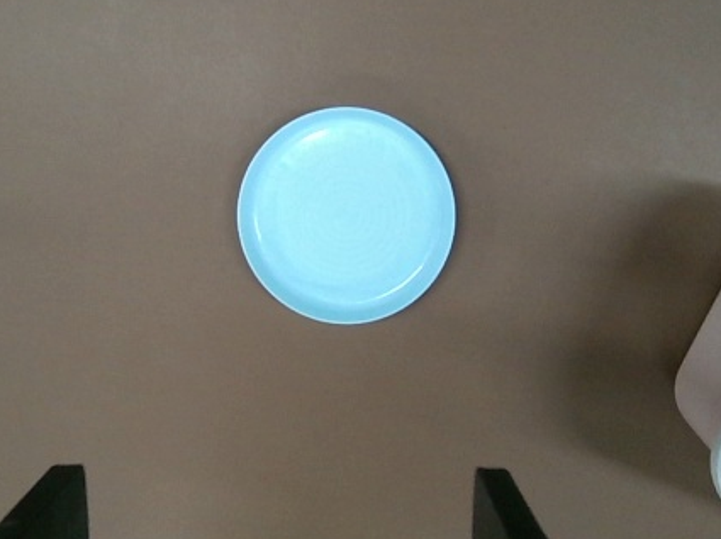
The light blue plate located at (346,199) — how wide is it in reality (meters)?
0.18 metres
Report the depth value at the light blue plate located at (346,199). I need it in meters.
0.57 metres
